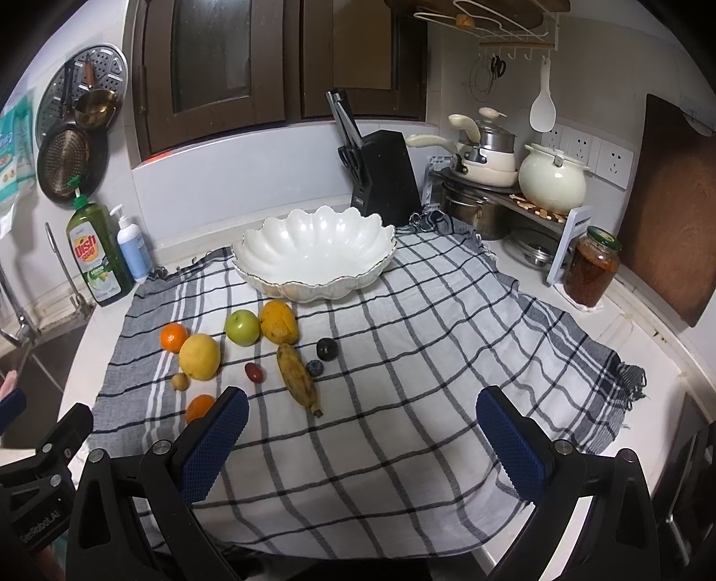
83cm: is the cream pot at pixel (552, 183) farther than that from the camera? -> no
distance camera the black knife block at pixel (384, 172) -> approximately 53.4cm
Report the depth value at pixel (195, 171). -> approximately 46.8cm
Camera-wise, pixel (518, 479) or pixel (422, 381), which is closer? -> pixel (518, 479)
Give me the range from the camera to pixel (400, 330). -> approximately 38.3cm
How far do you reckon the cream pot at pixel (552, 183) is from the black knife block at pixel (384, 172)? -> approximately 35.2cm
